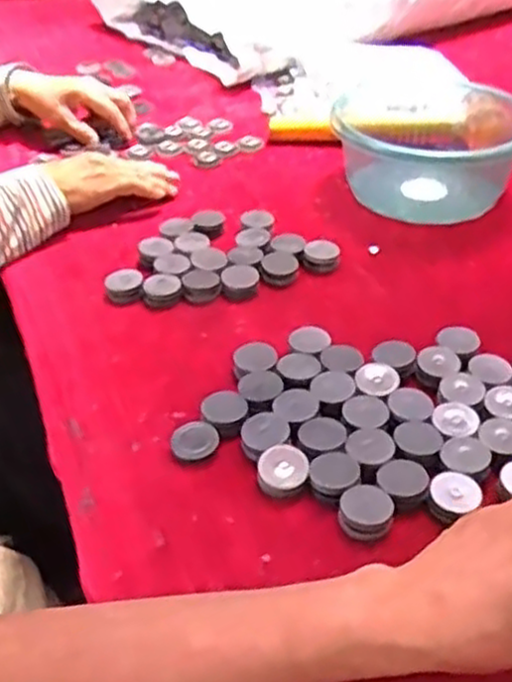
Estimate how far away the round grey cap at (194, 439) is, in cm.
53.9
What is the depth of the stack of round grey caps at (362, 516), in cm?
48.9
